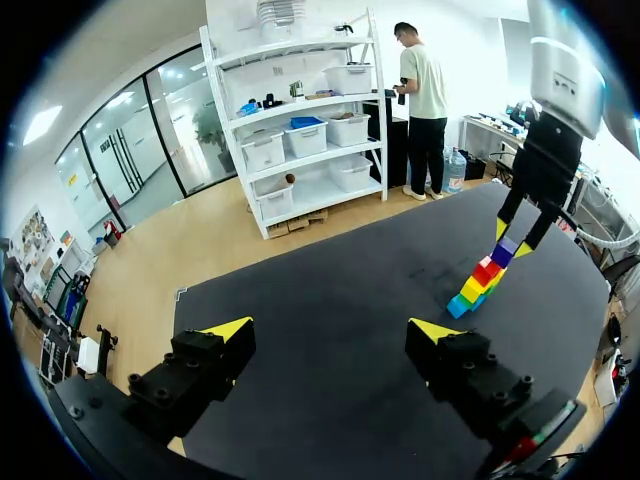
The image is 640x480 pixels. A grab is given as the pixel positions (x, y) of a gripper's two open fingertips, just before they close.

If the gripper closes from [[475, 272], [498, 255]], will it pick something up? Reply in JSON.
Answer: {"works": true}

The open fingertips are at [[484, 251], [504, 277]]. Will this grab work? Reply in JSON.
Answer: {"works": true}

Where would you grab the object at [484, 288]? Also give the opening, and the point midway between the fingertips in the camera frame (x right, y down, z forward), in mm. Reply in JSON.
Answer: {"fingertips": [[482, 253], [504, 277]], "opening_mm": 55, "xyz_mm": [245, 31, 244]}

